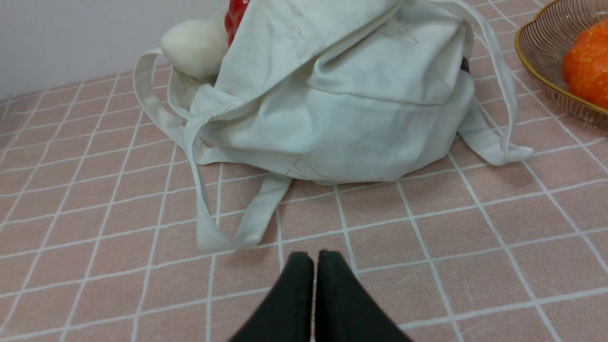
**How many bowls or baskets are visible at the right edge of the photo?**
One.

**Less than 39 centimeters from the camera: is that where the bag near <342, 109> is?**
yep

**What is the Euclidean distance between the spot near <194, 48> and the bag near <342, 109>?**
13.1 centimeters

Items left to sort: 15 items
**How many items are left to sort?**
15 items.

**What's the camera's distance to the spot near <194, 48>?**
31.5 centimeters

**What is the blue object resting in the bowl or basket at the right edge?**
The object there is orange, not blue.

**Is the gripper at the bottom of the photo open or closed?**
It appears closed or nearly closed.

